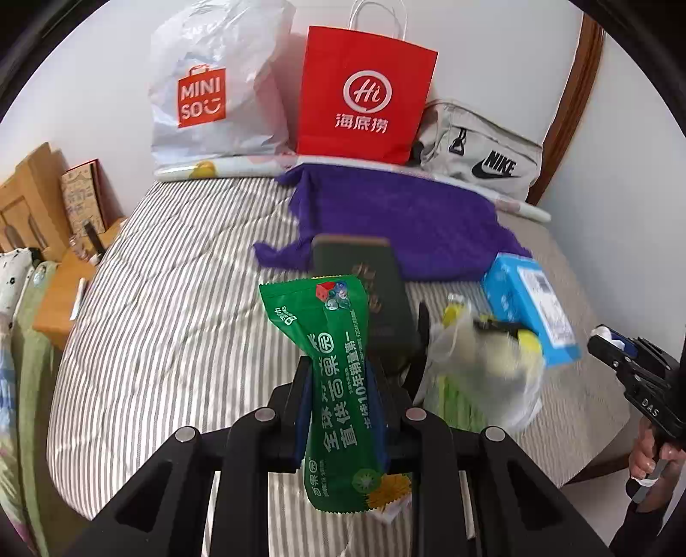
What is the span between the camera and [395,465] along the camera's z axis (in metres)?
0.062

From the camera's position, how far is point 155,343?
0.695ft

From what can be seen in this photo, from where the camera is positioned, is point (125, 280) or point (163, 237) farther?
point (163, 237)

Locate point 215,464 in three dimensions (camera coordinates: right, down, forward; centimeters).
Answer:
(-3.7, 4.9, 6.0)

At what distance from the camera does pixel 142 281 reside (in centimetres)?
25.2

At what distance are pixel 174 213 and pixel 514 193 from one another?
0.685 m

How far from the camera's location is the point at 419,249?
0.340 meters

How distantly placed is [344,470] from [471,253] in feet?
1.174

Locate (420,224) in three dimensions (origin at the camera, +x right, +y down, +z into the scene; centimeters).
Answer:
(12.4, -11.2, 37.6)

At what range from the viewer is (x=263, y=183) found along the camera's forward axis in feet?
1.290

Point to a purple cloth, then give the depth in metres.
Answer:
(407, 223), 0.372 metres

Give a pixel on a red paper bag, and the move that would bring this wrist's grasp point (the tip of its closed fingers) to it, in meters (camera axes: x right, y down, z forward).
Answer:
(365, 94), offset (0.046, -0.389, 0.226)

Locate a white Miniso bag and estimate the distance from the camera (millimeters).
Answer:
[210,89], 267 millimeters

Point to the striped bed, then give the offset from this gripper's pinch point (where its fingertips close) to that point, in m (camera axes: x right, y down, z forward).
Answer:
[171, 325], offset (-0.170, -0.007, 0.098)

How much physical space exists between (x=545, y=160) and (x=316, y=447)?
0.922 m

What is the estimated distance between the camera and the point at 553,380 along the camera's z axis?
0.255 m

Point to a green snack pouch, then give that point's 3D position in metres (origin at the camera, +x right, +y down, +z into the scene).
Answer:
(338, 381), at (0.000, 0.035, 0.107)

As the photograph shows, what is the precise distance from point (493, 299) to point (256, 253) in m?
0.299

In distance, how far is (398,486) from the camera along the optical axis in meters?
0.086

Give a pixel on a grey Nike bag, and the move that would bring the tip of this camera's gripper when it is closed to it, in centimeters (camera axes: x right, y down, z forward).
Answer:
(484, 158), offset (30.5, -32.6, 30.1)

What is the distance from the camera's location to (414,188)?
1.359 feet

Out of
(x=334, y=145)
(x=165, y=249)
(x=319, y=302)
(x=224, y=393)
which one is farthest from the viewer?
(x=334, y=145)

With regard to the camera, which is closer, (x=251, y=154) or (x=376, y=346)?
(x=376, y=346)
